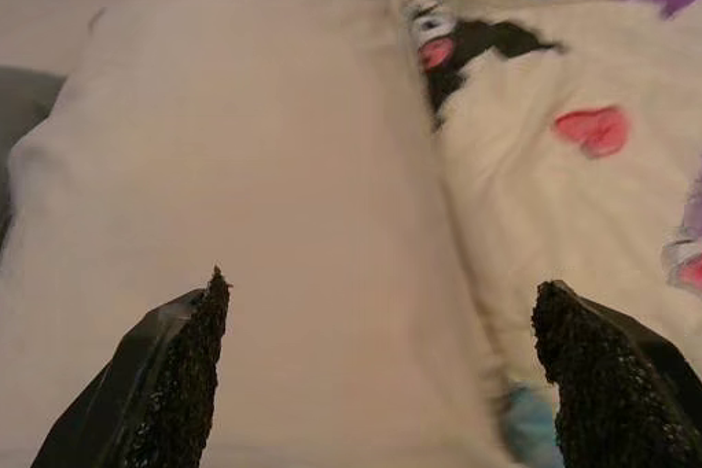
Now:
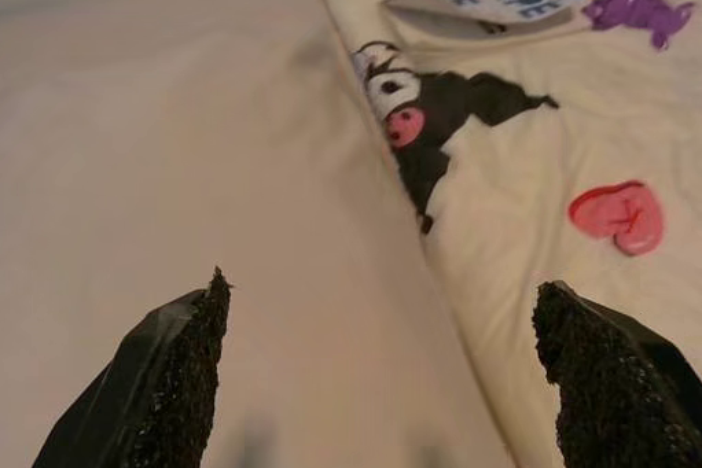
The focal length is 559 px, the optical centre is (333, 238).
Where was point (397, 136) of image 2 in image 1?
[427, 60]
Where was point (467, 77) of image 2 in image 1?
[494, 23]
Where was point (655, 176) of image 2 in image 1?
[632, 104]
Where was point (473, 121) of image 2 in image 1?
[491, 52]
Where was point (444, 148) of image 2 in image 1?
[463, 70]
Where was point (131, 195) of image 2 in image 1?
[219, 43]
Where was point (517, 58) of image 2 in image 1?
[539, 13]
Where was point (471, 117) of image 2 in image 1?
[491, 49]
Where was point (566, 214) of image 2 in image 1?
[550, 125]
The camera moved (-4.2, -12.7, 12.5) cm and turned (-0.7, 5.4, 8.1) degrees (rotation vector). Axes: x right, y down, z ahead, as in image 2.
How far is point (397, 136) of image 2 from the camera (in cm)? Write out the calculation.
In image 1: (427, 60)
Lens distortion: small
Without the rotation = (427, 60) rotated by (0.7, -5.4, -8.1) degrees = (348, 46)
Parallax in y = 46 − 136 = -90 px
Pixels from centre = 46 − 238 = -192 px
Depth = (focal length × move down − pixels from centre × move ahead) ÷ parallax = (559 × (-12.7) − (-192) × 12.5) ÷ (-90) = (-7099.3 − (-2400)) ÷ (-90) = -4699.3 ÷ (-90) = 52.2 cm
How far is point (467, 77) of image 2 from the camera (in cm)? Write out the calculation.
In image 1: (494, 23)
Lens distortion: small
Without the rotation = (494, 23) rotated by (0.7, -5.4, -8.1) degrees = (408, 3)
Parallax in y = 3 − 77 = -74 px
Pixels from centre = 3 − 238 = -235 px
Depth = (focal length × move down − pixels from centre × move ahead) ÷ parallax = (559 × (-12.7) − (-235) × 12.5) ÷ (-74) = (-7099.3 − (-2937.5)) ÷ (-74) = -4161.8 ÷ (-74) = 56.2 cm
